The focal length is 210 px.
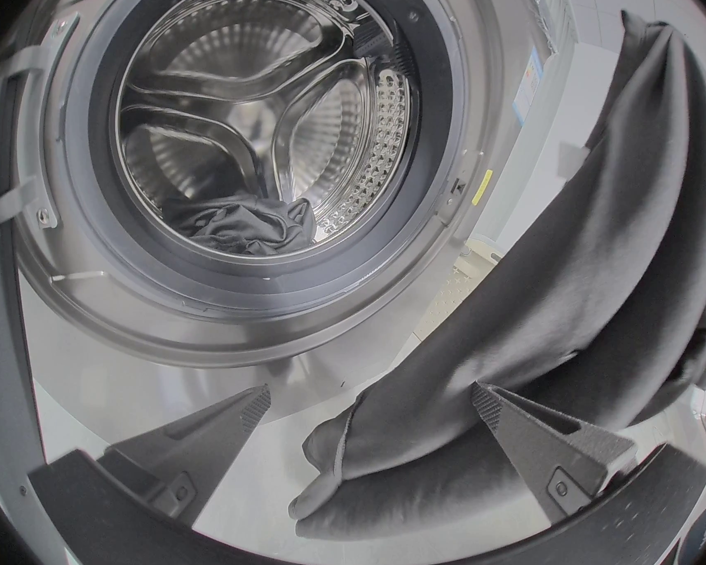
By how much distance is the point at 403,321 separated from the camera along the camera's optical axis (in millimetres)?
384

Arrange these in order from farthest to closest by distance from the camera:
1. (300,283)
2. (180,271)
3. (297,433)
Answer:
(297,433) > (300,283) > (180,271)

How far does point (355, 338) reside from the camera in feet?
1.04

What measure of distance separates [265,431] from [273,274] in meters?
0.32

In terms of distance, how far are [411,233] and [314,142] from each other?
31.0 cm

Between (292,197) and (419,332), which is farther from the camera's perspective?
(419,332)

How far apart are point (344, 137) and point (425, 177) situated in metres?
0.30

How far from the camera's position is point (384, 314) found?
322 mm

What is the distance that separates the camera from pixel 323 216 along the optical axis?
484mm

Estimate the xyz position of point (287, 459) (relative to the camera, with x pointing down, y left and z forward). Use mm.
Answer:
(321, 123, 315)

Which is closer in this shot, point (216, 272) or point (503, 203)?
point (216, 272)

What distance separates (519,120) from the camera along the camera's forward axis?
208 mm

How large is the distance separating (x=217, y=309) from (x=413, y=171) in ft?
0.83

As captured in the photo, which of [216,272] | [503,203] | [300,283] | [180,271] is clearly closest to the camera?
[180,271]

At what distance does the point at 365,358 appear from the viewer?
395mm

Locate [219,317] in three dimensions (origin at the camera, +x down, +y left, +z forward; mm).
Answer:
(30, 116, 169)

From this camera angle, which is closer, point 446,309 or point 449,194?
point 449,194

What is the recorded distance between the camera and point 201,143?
0.28 m

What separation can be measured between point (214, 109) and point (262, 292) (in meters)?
0.32

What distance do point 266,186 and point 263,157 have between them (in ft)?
0.19

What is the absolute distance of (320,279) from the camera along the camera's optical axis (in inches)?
9.36

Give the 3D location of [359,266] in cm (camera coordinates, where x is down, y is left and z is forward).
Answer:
(-1.8, -0.7, 24.0)

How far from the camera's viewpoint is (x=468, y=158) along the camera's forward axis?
218 millimetres
